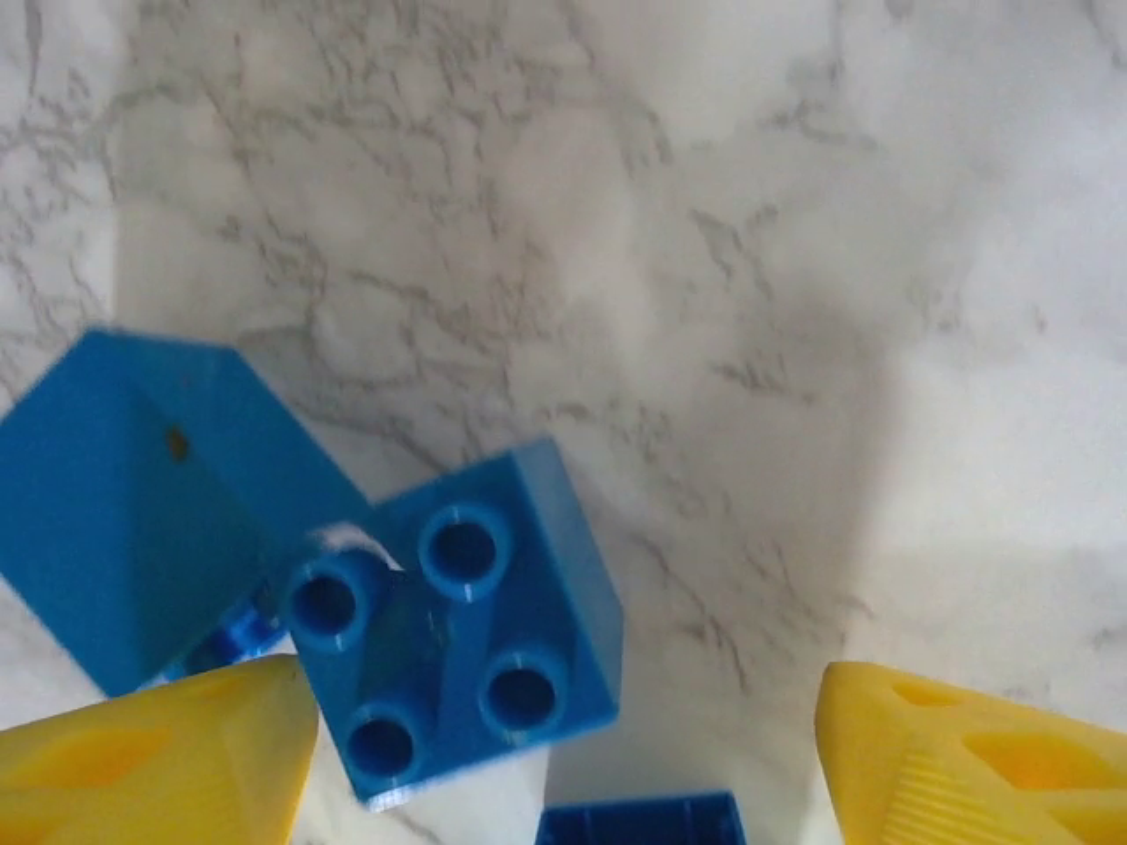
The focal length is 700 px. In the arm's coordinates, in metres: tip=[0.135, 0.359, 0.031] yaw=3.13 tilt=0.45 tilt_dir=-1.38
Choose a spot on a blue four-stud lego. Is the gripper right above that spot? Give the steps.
Blue four-stud lego: pixel (462, 620)
Where the gripper would land: (567, 695)
Offset right in the picture ~ -0.009 m
Offset up in the picture ~ 0.015 m
Picture right, in the arm's axes = (cos(yaw), sin(yaw)) = (cos(3.13), sin(3.13)) = (-1.000, 0.012)
Picture up, in the arm's axes = (-sin(yaw), cos(yaw)) = (-0.012, -1.000)
Move = offset right * picture right + offset up * picture up = -0.009 * (-1.000, 0.012) + 0.015 * (-0.012, -1.000) = (0.009, -0.015) m
Goal = tip + move = (0.135, 0.359) + (0.009, -0.015) = (0.144, 0.344) m
Distance to move = sqrt(0.009**2 + (-0.015)**2) = 0.017 m
Lined up (within 0.02 m)? 0.017 < 0.02, so yes
